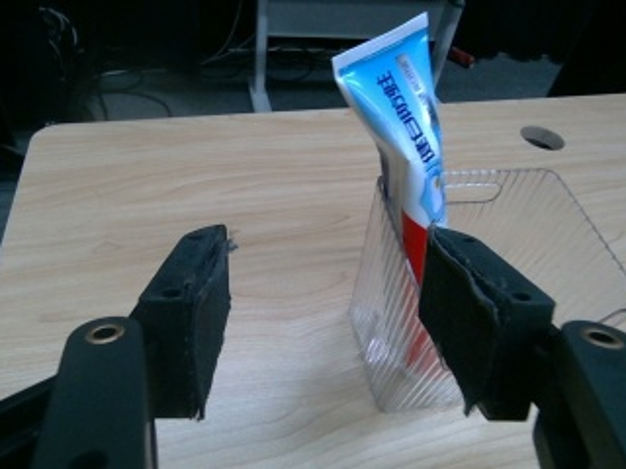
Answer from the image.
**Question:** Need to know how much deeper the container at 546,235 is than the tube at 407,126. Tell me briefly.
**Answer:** Around 7.2 centimetres, I think.

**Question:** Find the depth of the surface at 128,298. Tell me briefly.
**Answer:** I'd say 28.8 centimetres.

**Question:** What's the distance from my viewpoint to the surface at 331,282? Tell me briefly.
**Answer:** About 32.2 centimetres.

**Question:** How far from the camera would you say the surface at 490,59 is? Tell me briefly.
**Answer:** Its depth is about 223.9 centimetres.

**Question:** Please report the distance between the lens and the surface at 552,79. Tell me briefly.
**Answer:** 217.1 centimetres or so.

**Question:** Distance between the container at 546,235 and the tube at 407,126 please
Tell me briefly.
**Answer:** I'd say 12.9 centimetres.

